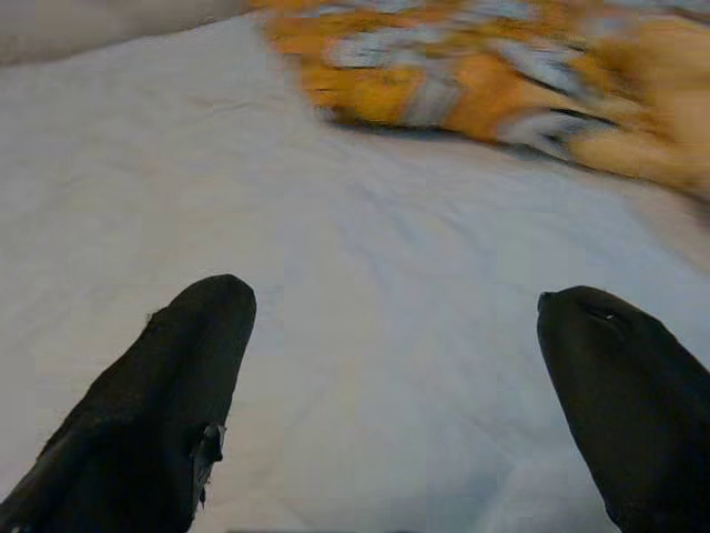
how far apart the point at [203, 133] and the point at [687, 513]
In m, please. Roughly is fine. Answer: It comes to 0.65 meters.
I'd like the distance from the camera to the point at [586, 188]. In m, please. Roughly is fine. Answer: Around 0.42 meters.
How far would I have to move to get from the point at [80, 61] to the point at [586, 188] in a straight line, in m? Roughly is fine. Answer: Just about 1.02 meters.
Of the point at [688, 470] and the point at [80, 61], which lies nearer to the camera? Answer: The point at [688, 470], it seems.
